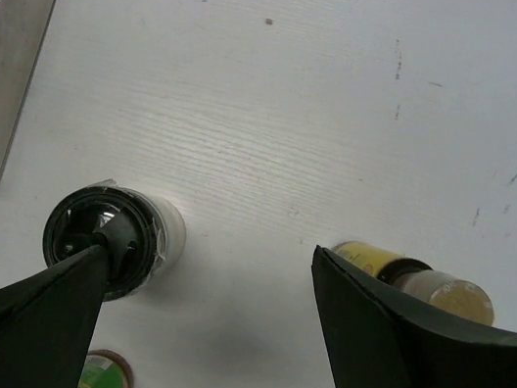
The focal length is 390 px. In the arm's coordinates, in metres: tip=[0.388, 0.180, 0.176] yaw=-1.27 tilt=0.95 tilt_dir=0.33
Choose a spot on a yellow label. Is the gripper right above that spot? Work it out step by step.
Yellow label: at (365, 256)
Where the gripper would land: (225, 246)
Offset right in the image: about 0.091 m
Offset up in the image: about -0.004 m
Image right, in the arm's axes = (cos(yaw), sin(yaw)) = (cos(-1.27), sin(-1.27)) = (0.296, -0.955)
Image up, in the arm's axes = (-sin(yaw), cos(yaw)) = (0.955, 0.296)
Move = offset right * image right + offset up * image up = 0.091 * (0.296, -0.955) + (-0.004) * (0.955, 0.296) = (0.023, -0.088) m
Target = tip + move = (0.388, 0.180) + (0.023, -0.088) = (0.411, 0.092) m
Distance to move = sqrt(0.023^2 + (-0.088)^2) = 0.091 m
Lined up (within 0.02 m)? 0.091 >= 0.02, so no
